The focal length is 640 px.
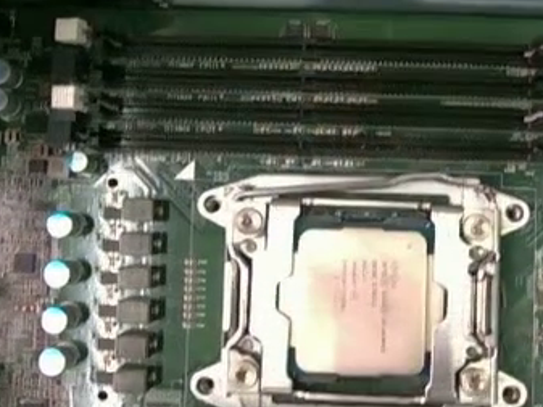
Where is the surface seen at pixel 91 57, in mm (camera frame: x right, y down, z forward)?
(-54, -44, 200)

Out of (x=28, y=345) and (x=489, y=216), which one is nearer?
(x=489, y=216)

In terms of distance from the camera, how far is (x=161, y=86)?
0.206m

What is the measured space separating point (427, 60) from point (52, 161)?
121 mm

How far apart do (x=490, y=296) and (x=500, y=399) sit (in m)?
0.032

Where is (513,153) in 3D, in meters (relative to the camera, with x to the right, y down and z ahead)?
(0.074, -0.015, 0.190)

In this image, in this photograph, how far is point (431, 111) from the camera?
0.638 feet

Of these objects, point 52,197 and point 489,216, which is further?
point 52,197

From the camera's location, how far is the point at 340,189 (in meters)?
0.196

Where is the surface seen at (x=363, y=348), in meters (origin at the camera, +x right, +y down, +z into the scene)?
(0.027, 0.043, 0.188)

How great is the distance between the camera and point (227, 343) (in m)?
0.196

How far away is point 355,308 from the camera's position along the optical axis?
7.42 inches

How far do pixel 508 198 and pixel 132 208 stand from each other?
11.5 cm

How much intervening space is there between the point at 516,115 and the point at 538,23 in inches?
1.21

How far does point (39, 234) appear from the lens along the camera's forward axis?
0.690 ft

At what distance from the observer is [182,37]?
206mm

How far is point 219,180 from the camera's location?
0.668 feet

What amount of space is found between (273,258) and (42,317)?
0.232 feet

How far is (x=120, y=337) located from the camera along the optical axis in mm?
198
